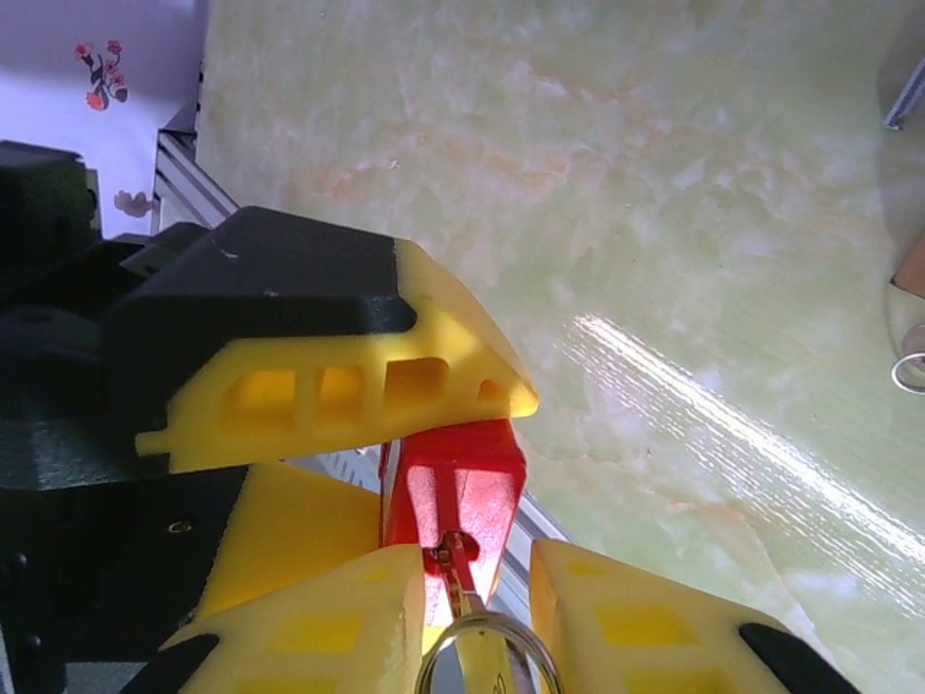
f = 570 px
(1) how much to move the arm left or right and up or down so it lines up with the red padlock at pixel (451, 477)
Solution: 0.2 in left, 0.6 in up
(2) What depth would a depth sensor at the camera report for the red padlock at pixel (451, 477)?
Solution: 3.6 in
